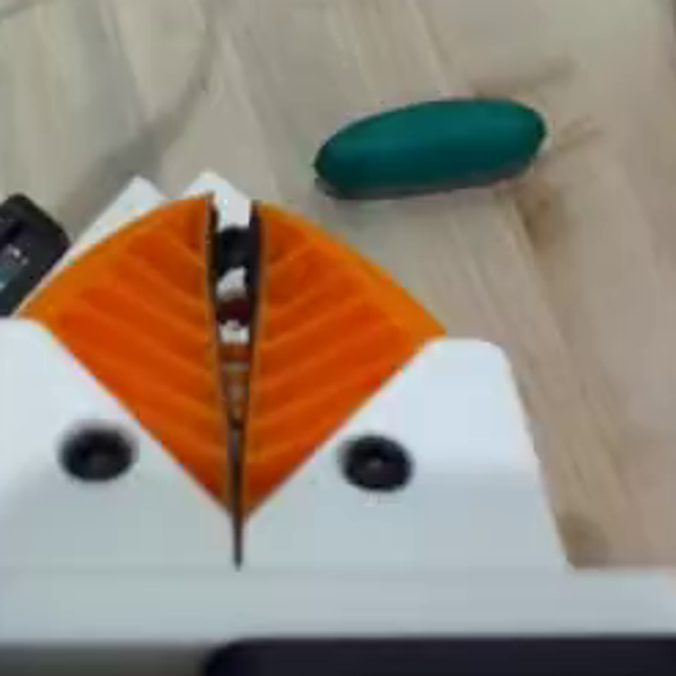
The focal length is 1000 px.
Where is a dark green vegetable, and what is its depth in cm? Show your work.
Position in the image: (431, 146)
Opposite edges: (315, 161), (546, 132)
Apparent span = √((546 − 315)² + (161 − 132)²) = 233 px
True span ≈ 9.2 cm
Depth = focal length × true span / apparent span = 1000 × 9.2 / 233 = 39.5 cm
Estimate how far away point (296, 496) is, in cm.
11.3
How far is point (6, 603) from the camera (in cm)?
9.6
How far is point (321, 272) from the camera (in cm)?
15.5
